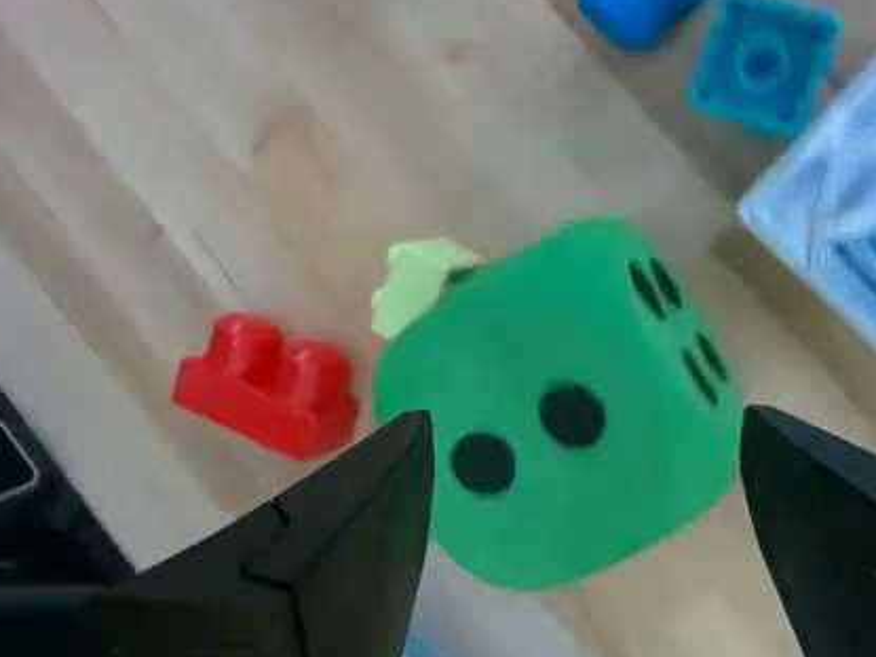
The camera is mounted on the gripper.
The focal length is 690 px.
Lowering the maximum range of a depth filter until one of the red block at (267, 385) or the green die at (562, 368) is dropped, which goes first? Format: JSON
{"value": "the red block"}
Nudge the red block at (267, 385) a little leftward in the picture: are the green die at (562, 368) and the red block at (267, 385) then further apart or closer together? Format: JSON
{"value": "further apart"}
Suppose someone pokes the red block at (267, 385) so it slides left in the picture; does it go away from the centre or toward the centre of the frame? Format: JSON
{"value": "away from the centre"}
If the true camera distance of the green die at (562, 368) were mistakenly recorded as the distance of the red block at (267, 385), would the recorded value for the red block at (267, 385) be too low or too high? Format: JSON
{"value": "too low"}
